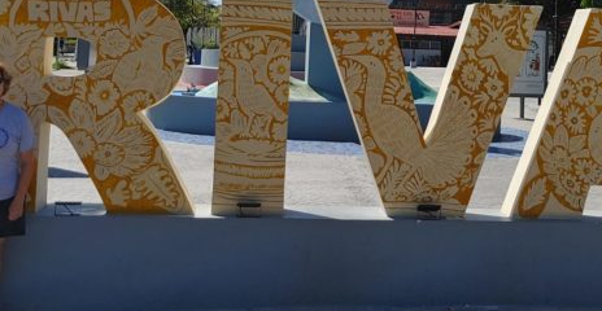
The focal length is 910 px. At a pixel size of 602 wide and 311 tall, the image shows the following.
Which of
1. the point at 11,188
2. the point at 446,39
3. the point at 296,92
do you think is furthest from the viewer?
the point at 446,39

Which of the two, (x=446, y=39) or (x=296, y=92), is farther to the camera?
(x=446, y=39)

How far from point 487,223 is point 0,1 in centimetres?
357

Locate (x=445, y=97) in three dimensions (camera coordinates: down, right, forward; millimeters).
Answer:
(-410, 1026, 6375)

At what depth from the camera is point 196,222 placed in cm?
621

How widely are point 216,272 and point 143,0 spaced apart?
188 cm

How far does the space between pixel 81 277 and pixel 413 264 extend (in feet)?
7.30

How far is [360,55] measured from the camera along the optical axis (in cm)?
632

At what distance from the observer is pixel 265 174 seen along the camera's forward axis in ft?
20.7

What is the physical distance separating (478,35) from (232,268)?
235 cm

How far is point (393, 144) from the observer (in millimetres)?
6364

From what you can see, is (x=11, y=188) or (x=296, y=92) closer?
(x=11, y=188)

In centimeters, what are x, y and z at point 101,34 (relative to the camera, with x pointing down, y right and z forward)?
(-80, -130, 616)

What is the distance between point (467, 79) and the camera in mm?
6334

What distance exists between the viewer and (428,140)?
640 cm

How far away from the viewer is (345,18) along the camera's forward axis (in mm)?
6307

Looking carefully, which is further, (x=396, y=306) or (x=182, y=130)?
(x=182, y=130)

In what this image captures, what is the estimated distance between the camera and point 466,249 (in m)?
6.31

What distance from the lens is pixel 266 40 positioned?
6239 mm

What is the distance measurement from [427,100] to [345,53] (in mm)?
12683

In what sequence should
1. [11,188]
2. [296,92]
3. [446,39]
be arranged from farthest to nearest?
[446,39] > [296,92] > [11,188]

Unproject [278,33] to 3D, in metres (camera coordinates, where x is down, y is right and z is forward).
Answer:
(-0.84, -0.15, 6.27)

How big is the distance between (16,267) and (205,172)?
701 cm
